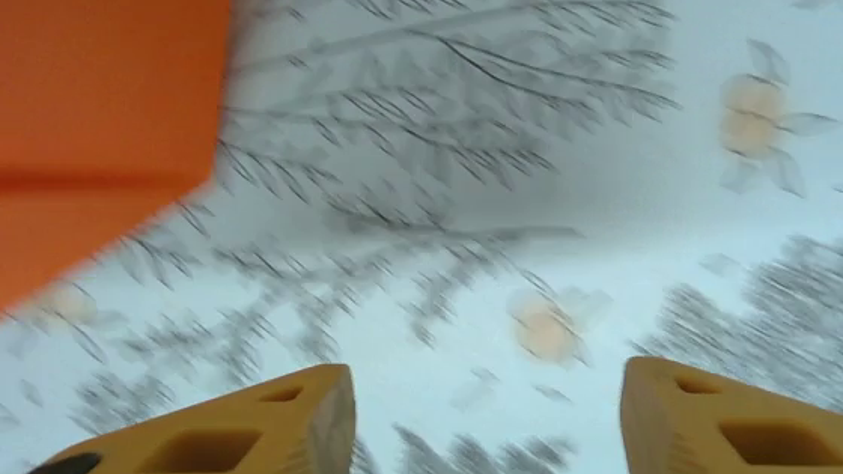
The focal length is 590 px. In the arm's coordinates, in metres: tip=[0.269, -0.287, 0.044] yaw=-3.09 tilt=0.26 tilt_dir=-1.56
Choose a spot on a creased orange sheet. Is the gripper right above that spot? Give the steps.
Creased orange sheet: pixel (106, 18)
Where the gripper would land: (484, 297)
Error right in the image ≈ -0.060 m
Error up in the image ≈ 0.059 m
Image right, in the arm's axes = (cos(yaw), sin(yaw)) = (cos(-3.09), sin(-3.09)) = (-0.999, -0.052)
Image up, in the arm's axes = (-sin(yaw), cos(yaw)) = (0.052, -0.999)
Move = error right * image right + error up * image up = -0.060 * (-0.999, -0.052) + 0.059 * (0.052, -0.999) = (0.063, -0.056) m
Target = tip + move = (0.269, -0.287) + (0.063, -0.056) = (0.332, -0.343) m
Length of the move = sqrt(0.063^2 + (-0.056)^2) = 0.084 m
Lined up (within 0.02 m)? 0.084 >= 0.02, so no
